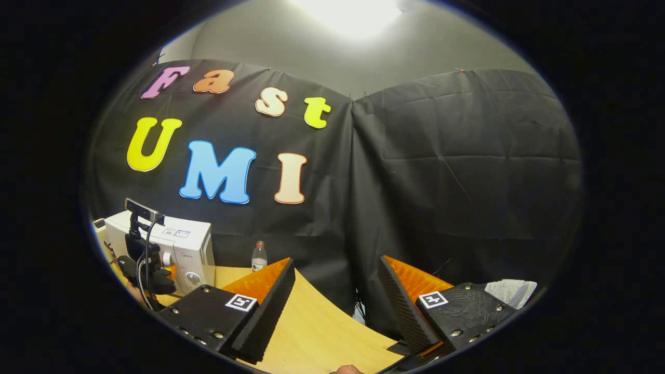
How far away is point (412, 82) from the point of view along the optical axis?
745 mm

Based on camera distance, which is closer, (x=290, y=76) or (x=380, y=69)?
(x=290, y=76)

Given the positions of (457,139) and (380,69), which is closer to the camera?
(457,139)

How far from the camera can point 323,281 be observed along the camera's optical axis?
0.81m

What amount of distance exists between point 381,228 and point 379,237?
5.0cm

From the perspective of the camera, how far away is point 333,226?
94.0 cm

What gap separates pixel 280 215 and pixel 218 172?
0.40 meters

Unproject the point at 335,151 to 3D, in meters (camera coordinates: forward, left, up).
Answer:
(1.016, -0.004, 0.277)

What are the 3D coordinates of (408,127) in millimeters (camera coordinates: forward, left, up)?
(759, -389, 375)

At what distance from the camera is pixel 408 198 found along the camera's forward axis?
2.381 ft

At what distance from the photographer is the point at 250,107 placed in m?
0.71

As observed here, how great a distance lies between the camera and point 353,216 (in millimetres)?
895

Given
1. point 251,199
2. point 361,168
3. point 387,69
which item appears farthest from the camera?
point 387,69

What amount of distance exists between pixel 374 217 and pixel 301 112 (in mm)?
815

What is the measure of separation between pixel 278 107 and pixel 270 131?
189mm

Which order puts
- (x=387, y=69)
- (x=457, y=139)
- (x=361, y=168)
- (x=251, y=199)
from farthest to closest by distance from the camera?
(x=387, y=69) → (x=361, y=168) → (x=251, y=199) → (x=457, y=139)

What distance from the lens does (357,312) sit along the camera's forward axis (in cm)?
84.0

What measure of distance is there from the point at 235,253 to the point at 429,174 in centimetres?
99.6

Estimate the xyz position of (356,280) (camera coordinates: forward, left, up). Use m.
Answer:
(0.830, -0.127, -0.595)

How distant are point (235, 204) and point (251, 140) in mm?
366

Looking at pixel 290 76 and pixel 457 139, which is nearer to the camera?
pixel 457 139

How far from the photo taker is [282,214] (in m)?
0.81

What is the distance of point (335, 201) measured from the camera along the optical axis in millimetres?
959
